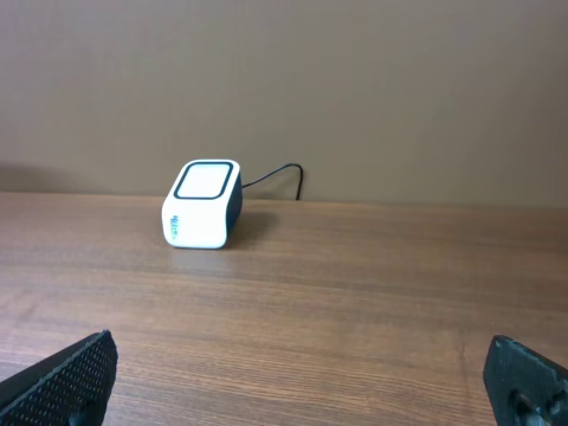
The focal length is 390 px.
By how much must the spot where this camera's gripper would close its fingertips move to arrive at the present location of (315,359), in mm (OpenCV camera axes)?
(24, 93, 239)

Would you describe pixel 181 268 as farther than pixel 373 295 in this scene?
Yes

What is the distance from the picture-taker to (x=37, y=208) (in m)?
0.691

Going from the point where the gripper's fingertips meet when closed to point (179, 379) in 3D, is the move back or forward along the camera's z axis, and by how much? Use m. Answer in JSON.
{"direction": "forward", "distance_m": 0.230}

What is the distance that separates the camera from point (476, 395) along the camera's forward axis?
0.287 m

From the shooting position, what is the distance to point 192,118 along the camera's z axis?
0.629 m

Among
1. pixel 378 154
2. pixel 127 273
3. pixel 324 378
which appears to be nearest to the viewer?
pixel 324 378

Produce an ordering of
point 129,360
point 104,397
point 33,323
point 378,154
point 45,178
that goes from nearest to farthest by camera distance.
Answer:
point 104,397 → point 129,360 → point 33,323 → point 378,154 → point 45,178

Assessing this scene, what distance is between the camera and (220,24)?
553 mm

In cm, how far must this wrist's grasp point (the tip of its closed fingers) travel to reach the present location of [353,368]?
25.2

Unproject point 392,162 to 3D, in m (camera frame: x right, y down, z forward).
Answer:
(0.168, -0.078, 0.586)

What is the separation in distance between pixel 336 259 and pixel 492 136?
294 mm

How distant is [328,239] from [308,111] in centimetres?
20.0

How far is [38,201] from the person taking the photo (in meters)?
0.720

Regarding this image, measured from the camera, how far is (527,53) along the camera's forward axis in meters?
0.480

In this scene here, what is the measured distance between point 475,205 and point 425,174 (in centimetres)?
9.4

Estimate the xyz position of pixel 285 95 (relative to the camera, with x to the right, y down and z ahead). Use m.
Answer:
(0.004, -0.177, 0.577)

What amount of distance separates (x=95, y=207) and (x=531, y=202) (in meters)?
0.710

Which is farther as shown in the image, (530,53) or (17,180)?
(17,180)

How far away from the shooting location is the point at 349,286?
0.423m

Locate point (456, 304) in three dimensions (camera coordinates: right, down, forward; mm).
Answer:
(175, 93, 382)

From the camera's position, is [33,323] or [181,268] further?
[181,268]

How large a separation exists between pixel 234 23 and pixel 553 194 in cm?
53.1

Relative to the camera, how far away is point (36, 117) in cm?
69.6

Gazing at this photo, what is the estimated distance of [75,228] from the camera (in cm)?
60.5

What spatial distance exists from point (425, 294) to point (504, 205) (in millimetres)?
276

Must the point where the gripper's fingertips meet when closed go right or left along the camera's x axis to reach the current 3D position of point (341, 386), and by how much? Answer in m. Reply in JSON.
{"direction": "right", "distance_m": 0.042}
